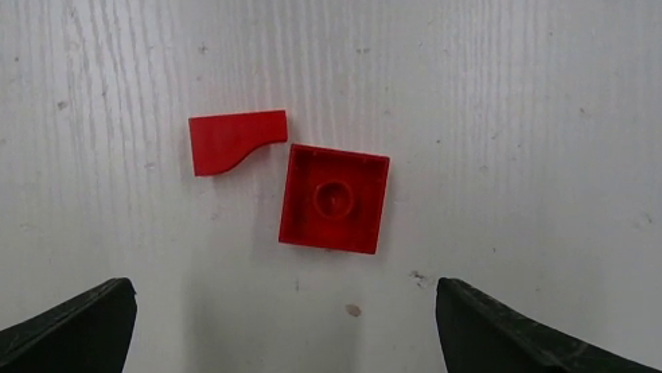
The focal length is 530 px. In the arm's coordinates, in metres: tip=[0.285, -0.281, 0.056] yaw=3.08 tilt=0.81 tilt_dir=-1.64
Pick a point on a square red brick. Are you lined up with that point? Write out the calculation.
Square red brick: at (334, 198)
Where the gripper would land if it went straight down: (285, 270)
Error right in the image ≈ 0.016 m
Error up in the image ≈ 0.026 m
Image right, in the arm's axes = (cos(yaw), sin(yaw)) = (cos(3.08), sin(3.08)) = (-0.998, 0.062)
Image up, in the arm's axes = (-sin(yaw), cos(yaw)) = (-0.062, -0.998)
Move = error right × image right + error up × image up = 0.016 × (-0.998, 0.062) + 0.026 × (-0.062, -0.998) = (-0.018, -0.025) m
New position = tip + move = (0.285, -0.281) + (-0.018, -0.025) = (0.267, -0.306) m
Length of the move = √((-0.018)² + (-0.025)²) = 0.031 m
Lined up (within 0.02 m)? 0.031 ≥ 0.02, so no
